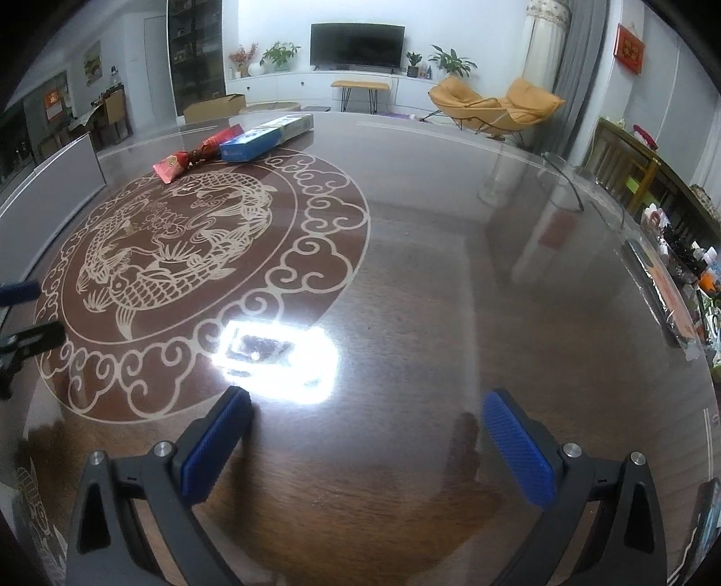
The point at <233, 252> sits 0.168 m from the camera.
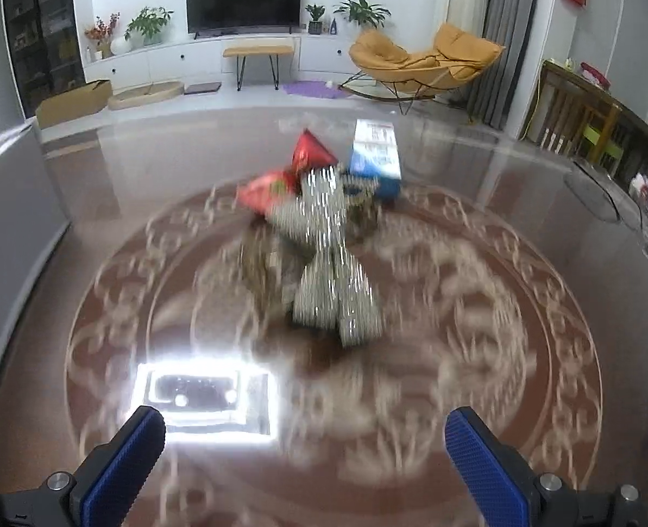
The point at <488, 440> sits 0.080 m from the camera.
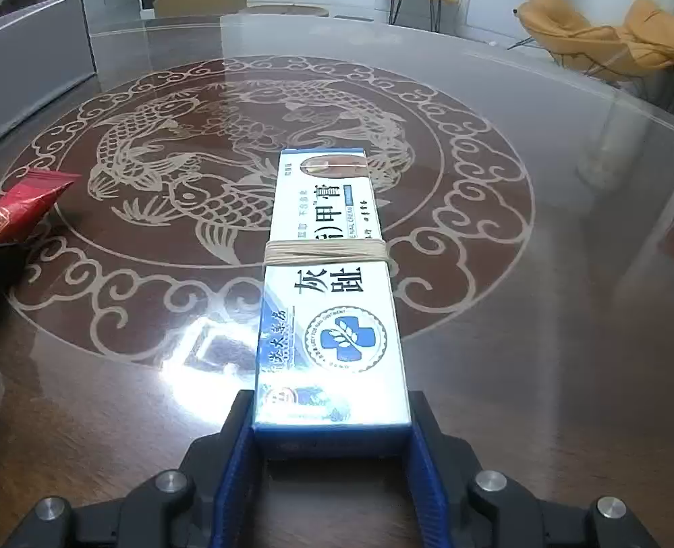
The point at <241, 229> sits 0.188 m from the camera.
